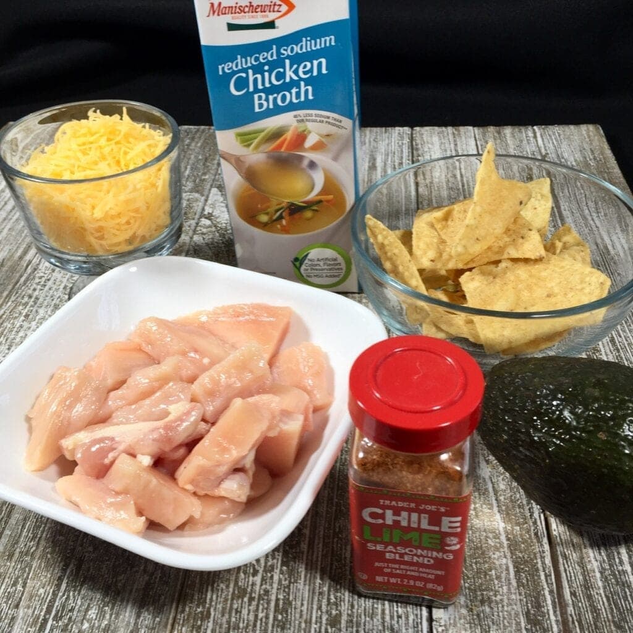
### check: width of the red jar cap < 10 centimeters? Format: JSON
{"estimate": true}

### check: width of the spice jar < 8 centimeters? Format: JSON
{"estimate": true}

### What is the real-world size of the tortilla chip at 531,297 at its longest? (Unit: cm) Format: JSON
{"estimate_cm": 8.5}

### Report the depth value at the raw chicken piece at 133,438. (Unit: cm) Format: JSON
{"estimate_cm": 45.7}

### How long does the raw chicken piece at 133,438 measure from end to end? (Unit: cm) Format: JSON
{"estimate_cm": 6.1}

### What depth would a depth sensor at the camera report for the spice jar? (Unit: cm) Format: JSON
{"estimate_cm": 40.6}

